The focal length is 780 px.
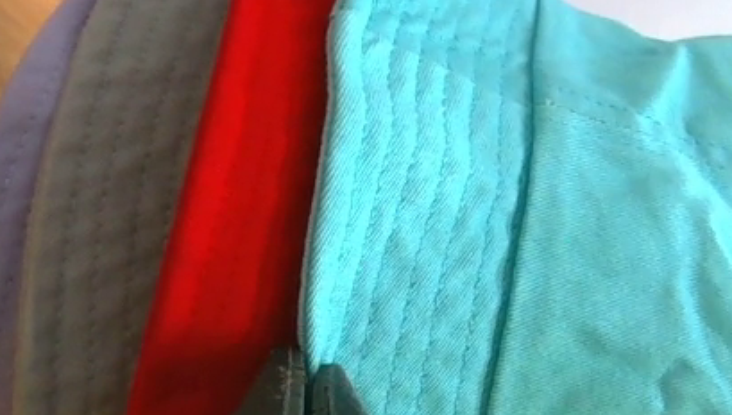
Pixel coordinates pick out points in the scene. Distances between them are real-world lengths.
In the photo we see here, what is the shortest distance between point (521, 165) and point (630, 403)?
56 millimetres

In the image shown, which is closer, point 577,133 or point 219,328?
point 219,328

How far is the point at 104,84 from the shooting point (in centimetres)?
14.5

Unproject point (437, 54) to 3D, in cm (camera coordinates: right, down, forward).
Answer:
(1.5, -3.2, 17.1)

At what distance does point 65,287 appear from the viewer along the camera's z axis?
134mm

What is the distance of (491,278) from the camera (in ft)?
0.531

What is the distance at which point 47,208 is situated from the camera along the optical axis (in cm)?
13.7

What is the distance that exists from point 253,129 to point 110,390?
53mm

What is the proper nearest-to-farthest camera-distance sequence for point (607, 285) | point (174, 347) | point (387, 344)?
point (174, 347)
point (387, 344)
point (607, 285)

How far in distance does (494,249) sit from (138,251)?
0.073 m

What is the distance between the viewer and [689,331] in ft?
0.551

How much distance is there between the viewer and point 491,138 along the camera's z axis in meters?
0.174

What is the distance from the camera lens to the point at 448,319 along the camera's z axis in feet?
0.511

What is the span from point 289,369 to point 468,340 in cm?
4.3

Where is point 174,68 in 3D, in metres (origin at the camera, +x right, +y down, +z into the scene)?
(-0.037, -0.026, 0.150)

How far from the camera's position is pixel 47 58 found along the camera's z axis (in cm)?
15.2

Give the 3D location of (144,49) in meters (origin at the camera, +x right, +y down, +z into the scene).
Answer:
(-0.043, -0.030, 0.150)

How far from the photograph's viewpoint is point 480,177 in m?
0.169

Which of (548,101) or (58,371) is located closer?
(58,371)

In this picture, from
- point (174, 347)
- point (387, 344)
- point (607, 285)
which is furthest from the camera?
point (607, 285)

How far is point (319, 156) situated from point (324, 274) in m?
0.023

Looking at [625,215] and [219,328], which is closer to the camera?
[219,328]

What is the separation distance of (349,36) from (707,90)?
104 mm
